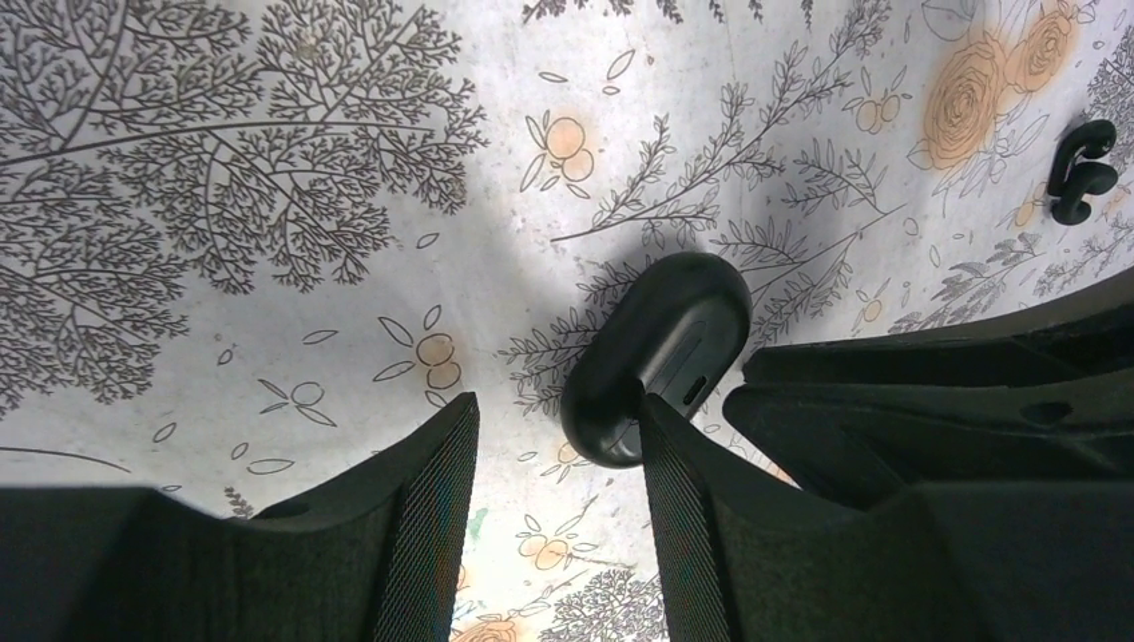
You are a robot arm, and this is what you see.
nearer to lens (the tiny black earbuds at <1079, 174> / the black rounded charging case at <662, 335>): The black rounded charging case
